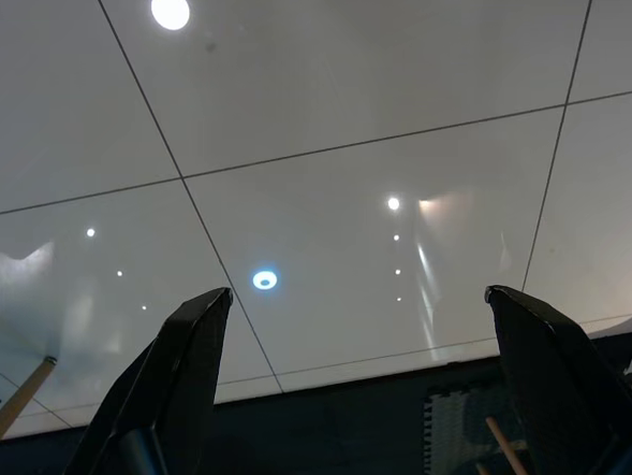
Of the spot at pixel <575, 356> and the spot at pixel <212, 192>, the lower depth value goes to the spot at pixel <575, 356>.
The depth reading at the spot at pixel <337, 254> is 33.8 inches.
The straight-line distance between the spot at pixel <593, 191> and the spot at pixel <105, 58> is 33.8 inches.
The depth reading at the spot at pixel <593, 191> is 31.7 inches.
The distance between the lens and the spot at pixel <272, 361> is 41.2 inches.
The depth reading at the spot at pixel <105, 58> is 23.5 inches.
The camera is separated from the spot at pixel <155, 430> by 2.7 inches.
